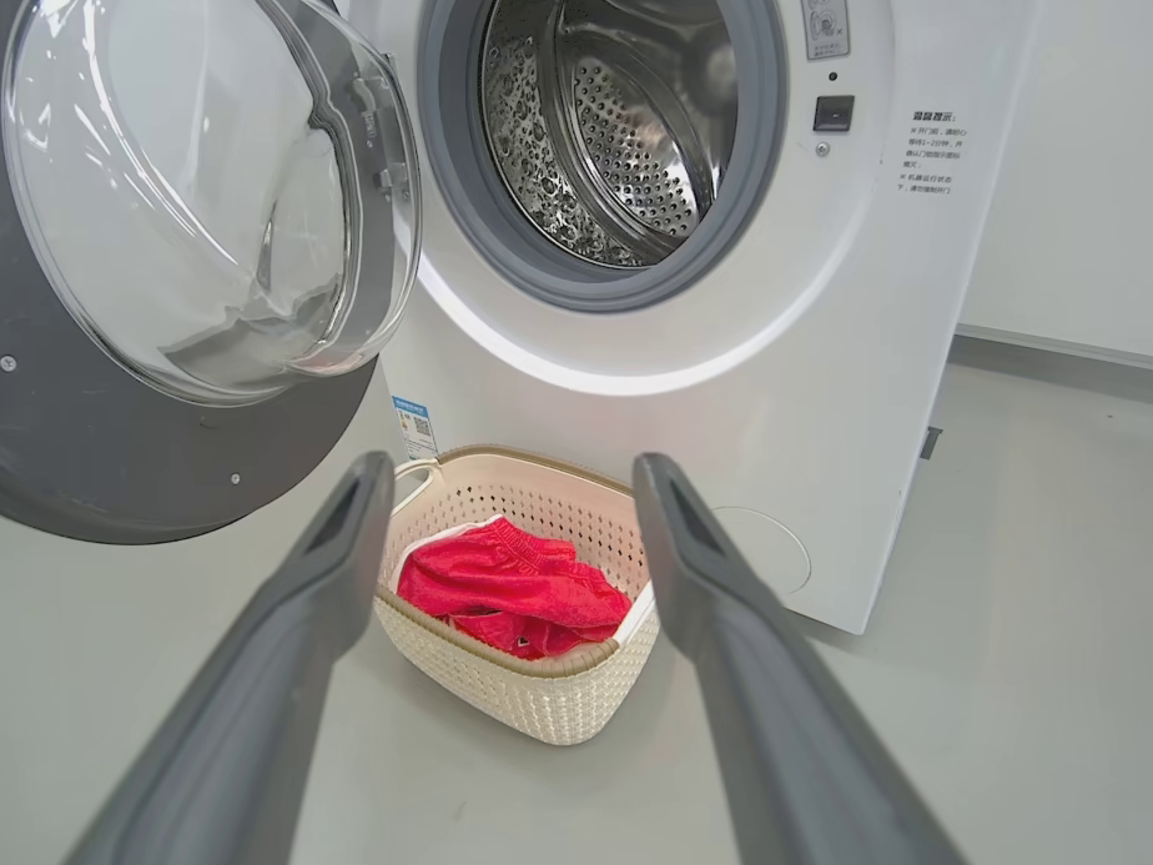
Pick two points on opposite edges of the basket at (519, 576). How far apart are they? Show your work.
True size ≈ 24.9 cm
Endpoints: (483, 710), (552, 460)
Size in pixels = √((552 − 483)² + (710 − 460)²) = 259 px
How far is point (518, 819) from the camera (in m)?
0.486
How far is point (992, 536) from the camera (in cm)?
64.7
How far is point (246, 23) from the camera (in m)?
0.327
